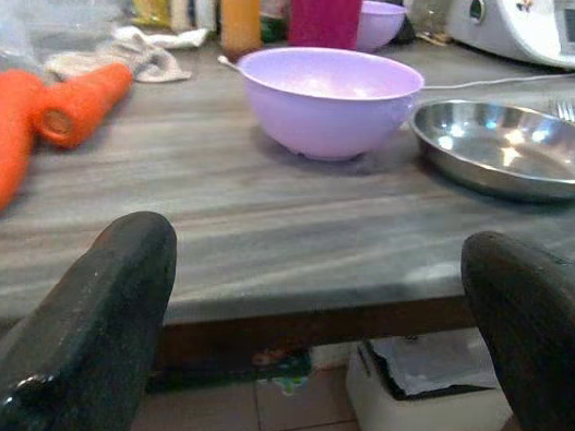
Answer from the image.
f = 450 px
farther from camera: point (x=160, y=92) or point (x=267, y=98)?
point (x=160, y=92)
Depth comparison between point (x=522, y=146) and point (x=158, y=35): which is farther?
point (x=158, y=35)
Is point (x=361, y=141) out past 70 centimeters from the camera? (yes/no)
no
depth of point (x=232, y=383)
98.8 centimeters
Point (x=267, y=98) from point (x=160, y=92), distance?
20.5 centimeters
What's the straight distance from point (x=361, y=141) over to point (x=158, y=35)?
44.2 centimeters
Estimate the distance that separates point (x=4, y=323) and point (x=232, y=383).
85.2 centimeters
